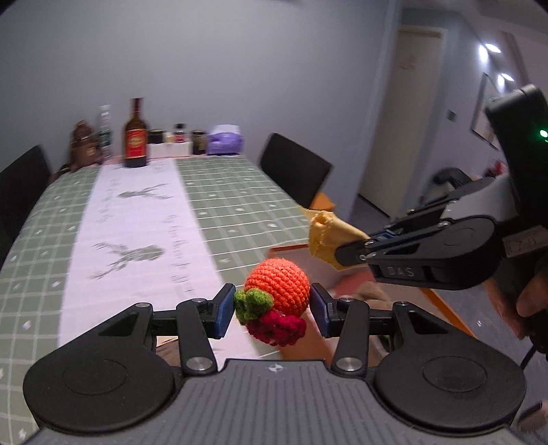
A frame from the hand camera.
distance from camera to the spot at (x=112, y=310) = 12.8 inches
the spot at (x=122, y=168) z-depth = 30.9 inches
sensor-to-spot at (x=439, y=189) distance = 84.8 inches
